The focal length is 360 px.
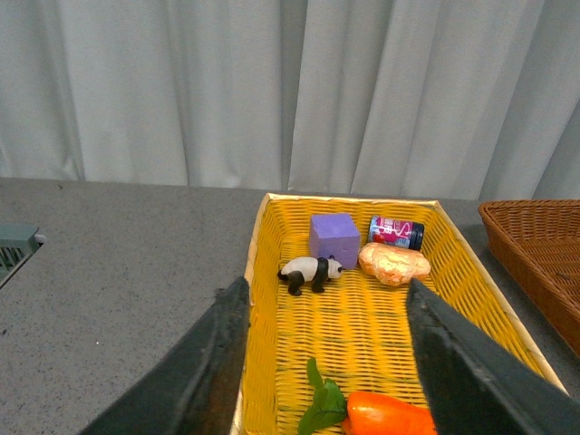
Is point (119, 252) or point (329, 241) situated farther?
point (119, 252)

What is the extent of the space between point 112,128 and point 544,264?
754 mm

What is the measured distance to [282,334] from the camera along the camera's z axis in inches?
16.47

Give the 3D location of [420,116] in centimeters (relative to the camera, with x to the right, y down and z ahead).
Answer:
(23.5, -19.2, 64.7)

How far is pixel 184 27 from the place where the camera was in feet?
1.881

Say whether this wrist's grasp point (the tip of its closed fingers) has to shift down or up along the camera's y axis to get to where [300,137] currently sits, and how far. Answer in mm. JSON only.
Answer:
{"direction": "up", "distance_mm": 170}

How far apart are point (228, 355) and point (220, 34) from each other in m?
0.603

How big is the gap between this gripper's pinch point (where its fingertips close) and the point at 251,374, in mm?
248

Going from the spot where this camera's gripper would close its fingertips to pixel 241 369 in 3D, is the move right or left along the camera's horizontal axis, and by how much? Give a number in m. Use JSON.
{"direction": "left", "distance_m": 0.023}

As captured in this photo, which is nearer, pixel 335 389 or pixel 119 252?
pixel 335 389

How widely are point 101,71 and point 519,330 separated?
70.0 centimetres

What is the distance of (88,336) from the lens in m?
0.411

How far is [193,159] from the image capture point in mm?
698

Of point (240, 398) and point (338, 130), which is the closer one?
point (240, 398)

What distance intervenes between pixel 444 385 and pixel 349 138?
0.625 m

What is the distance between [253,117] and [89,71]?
0.283 metres

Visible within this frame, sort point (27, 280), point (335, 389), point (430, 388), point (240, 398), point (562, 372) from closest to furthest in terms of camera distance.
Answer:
point (430, 388) → point (240, 398) → point (335, 389) → point (562, 372) → point (27, 280)

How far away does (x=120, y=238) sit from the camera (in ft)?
1.852

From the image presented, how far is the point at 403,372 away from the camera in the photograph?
15.18 inches

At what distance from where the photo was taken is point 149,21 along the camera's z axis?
560 mm

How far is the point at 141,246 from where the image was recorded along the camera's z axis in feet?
1.817

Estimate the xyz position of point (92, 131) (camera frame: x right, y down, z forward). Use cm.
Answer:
(-36.0, -16.7, 65.7)

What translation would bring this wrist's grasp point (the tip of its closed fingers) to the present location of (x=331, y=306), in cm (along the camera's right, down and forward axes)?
(4.3, 8.8, 36.1)

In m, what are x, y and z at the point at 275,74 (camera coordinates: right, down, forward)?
(-0.024, -0.247, 0.600)

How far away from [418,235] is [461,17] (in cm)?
35.1

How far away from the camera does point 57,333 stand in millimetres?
412

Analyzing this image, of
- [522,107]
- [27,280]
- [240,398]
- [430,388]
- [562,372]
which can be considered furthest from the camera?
[522,107]
